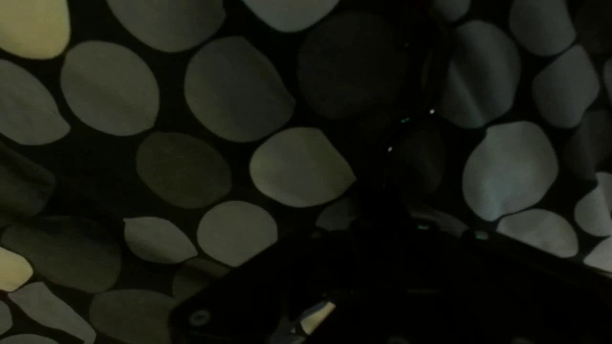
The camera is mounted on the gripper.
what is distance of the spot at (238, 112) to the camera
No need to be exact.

15 cm

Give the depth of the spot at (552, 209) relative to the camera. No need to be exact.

16 cm

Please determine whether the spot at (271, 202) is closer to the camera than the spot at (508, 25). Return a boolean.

False

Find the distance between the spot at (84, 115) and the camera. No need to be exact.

15 cm

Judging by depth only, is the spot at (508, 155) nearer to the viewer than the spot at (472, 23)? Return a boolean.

False

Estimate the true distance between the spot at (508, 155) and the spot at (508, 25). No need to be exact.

5 cm

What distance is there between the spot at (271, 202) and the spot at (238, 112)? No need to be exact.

5 cm

